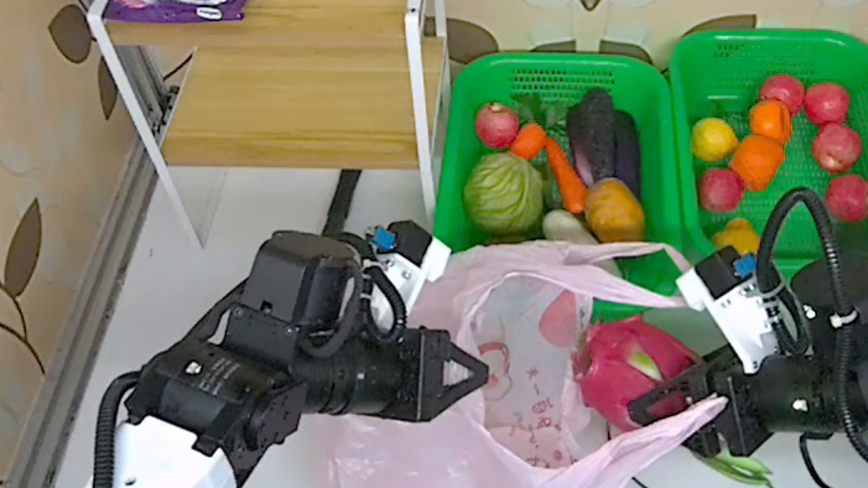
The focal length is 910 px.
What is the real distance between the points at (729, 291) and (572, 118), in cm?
50.7
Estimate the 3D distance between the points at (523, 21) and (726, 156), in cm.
30.7
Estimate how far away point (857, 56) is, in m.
1.17
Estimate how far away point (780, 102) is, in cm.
115.9
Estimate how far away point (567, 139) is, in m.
1.15
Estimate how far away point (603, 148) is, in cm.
108.7
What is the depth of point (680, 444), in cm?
67.8
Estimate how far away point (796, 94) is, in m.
1.17
